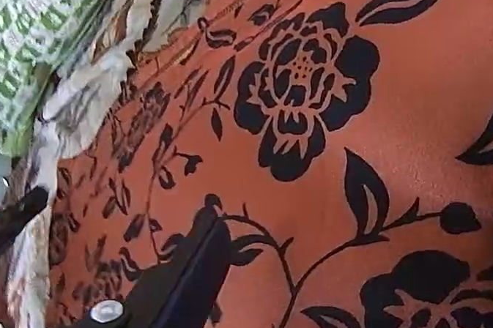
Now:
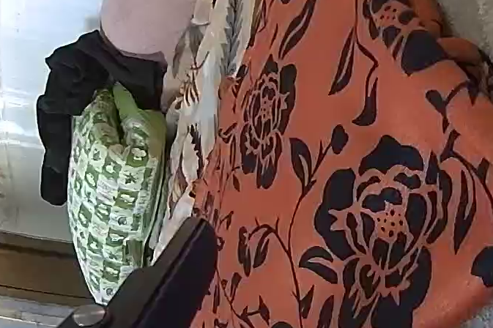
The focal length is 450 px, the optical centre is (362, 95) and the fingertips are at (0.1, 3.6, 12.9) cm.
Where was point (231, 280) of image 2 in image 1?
[169, 234]
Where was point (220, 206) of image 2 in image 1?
[178, 126]
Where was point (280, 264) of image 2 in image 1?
[272, 287]
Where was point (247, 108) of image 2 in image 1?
[271, 43]
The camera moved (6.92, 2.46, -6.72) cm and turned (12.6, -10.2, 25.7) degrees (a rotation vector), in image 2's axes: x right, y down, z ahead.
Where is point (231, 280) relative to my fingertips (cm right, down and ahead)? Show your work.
In image 1: (169, 234)
Lens distortion: large, but it has little effect on this depth
Without the rotation = (169, 234) rotated by (-12.6, 10.2, -25.7) degrees = (345, 400)
Parallax in y = 400 − 280 = 120 px
Pixels from centre = 400 − 95 = 305 px
Depth = (focal length × move down − pixels from centre × move ahead) ÷ parallax = (450 × 2.46 − 305 × (-6.72)) ÷ 120 = (1107 − (-2049.6)) ÷ 120 = 3156.6 ÷ 120 = 26.3 cm
Right of the camera ≈ -8.5 cm
Down from the camera ≈ 11.9 cm
Offset = (right, down, depth) − fingertips = (-8.5, 11.9, 26.3) − (0.1, 3.6, 12.9) = (-8.6, 8.3, 13.4) cm
Would closing now pinch that exact spot? no
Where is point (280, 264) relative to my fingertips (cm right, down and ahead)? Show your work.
In image 1: (272, 287)
Lens distortion: large, but it has little effect on this depth
Without the rotation = (272, 287) rotated by (-12.6, 10.2, -25.7) degrees = (472, 420)
Parallax in x = 472 − 280 = 192 px
Pixels from centre = 472 − 362 = 110 px
Depth = (focal length × move right − pixels from centre × move ahead) ÷ parallax = (450 × 6.92 − 110 × (-6.72)) ÷ 192 = (3114 − (-739.2)) ÷ 192 = 3853.2 ÷ 192 = 20.1 cm
Right of the camera ≈ -3.9 cm
Down from the camera ≈ 8.0 cm
Offset = (right, down, depth) − fingertips = (-3.9, 8.0, 20.1) − (0.1, 3.6, 12.9) = (-4.0, 4.4, 7.2) cm
Would closing now pinch that exact spot? no
